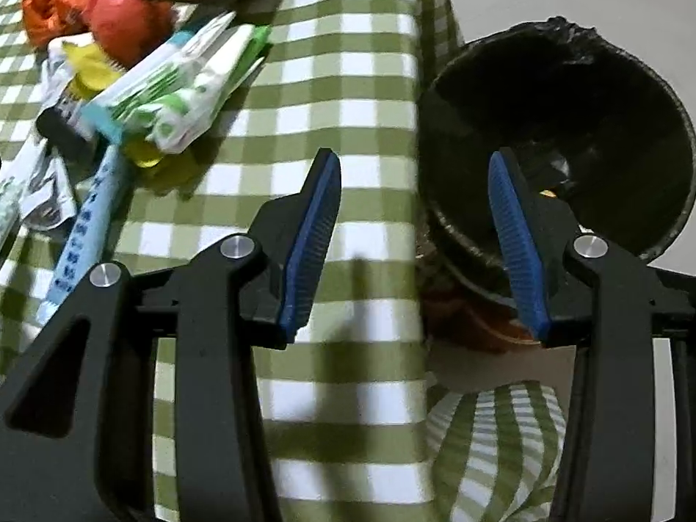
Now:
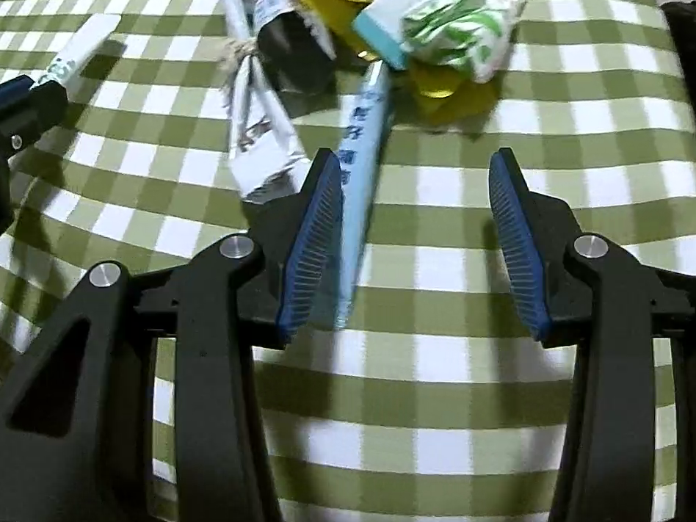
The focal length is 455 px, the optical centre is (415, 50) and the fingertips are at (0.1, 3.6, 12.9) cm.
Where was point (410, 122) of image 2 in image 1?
[144, 186]
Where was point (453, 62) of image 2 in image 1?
[148, 138]
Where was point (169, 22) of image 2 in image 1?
[17, 108]
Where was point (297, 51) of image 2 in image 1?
[64, 135]
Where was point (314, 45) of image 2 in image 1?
[72, 130]
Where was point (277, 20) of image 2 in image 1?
[45, 113]
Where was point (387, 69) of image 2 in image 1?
[116, 145]
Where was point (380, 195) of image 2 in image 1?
[116, 244]
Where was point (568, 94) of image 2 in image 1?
[272, 156]
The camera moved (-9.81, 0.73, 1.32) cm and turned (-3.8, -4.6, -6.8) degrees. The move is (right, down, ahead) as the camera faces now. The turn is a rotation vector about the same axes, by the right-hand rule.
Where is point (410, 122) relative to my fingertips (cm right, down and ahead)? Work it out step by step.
Match in image 1: (144, 186)
Lens distortion: too large to triangulate
Depth ≈ 14.7 cm
Right of the camera = (x − centre x) × depth ÷ focal length = (410 − 415) × 14.7 ÷ 455 = -0.2 cm
Down from the camera = (y − centre y) × depth ÷ focal length = (122 − 50) × 14.7 ÷ 455 = 2.3 cm
From the fingertips = (right, down, depth) − fingertips = (-0.2, 2.3, 14.7) − (0.1, 3.6, 12.9) = (-0.3, -1.3, 1.8) cm
Between the fingers? no
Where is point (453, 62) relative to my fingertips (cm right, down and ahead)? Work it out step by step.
Match in image 1: (148, 138)
Lens distortion: too large to triangulate
Depth ≈ 13.5 cm
Right of the camera = (x − centre x) × depth ÷ focal length = (453 − 415) × 13.5 ÷ 455 = 1.1 cm
Down from the camera = (y − centre y) × depth ÷ focal length = (62 − 50) × 13.5 ÷ 455 = 0.4 cm
From the fingertips = (right, down, depth) − fingertips = (1.1, 0.4, 13.5) − (0.1, 3.6, 12.9) = (1.0, -3.2, 0.6) cm
Between the fingers? no
